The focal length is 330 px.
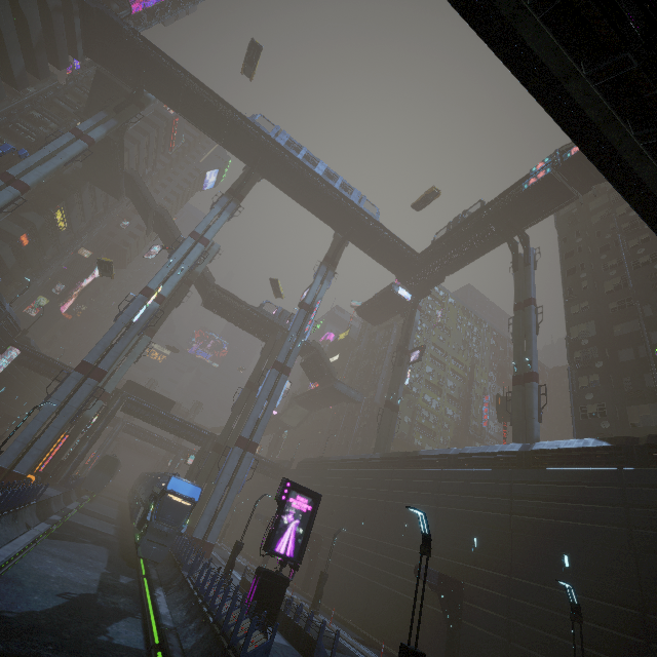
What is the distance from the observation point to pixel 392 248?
4759 centimetres

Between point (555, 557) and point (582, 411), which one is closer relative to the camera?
point (555, 557)

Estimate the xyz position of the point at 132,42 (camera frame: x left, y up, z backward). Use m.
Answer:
(21.69, 31.71, -36.44)

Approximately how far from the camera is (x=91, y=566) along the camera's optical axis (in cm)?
1880

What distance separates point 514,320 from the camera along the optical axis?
113 feet

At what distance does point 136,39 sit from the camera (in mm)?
36312

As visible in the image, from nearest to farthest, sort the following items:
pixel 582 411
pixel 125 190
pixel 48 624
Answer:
pixel 48 624 < pixel 582 411 < pixel 125 190

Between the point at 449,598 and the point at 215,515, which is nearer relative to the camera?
the point at 449,598

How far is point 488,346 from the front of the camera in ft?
259

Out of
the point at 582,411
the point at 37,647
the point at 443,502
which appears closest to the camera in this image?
the point at 37,647

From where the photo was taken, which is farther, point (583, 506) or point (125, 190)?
point (125, 190)

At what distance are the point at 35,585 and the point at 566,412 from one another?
95599 mm

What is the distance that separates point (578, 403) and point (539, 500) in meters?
15.2

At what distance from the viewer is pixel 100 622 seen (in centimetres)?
1261

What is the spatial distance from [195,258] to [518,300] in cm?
3593

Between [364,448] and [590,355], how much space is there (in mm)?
35608

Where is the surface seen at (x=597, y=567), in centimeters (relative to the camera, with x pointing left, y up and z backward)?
(-1299, -1151, -1584)

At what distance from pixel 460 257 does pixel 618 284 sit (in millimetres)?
17059

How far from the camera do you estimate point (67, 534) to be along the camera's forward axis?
23.6 meters

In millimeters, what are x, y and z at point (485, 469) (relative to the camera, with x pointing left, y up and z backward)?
(-11095, -10004, -23281)

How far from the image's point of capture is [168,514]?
23.8 metres

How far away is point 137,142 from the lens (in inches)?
2338

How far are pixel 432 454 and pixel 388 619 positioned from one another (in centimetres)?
1219
